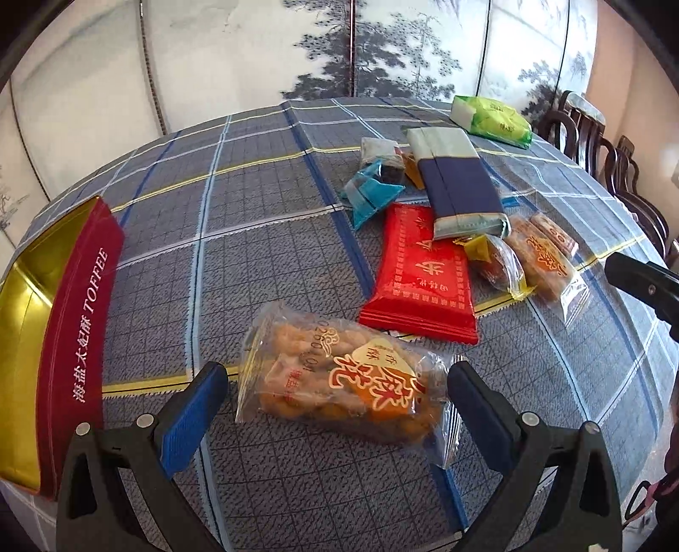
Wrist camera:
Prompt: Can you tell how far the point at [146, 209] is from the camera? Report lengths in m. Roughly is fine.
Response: 0.21m.

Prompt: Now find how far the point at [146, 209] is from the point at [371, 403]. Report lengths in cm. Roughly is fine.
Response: 27cm.

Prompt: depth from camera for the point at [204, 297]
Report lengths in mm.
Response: 145mm.

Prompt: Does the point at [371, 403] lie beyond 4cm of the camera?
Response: Yes.

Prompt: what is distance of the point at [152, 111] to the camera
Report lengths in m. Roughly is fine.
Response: 0.41m.

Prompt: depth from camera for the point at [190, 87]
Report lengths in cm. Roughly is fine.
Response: 41cm.

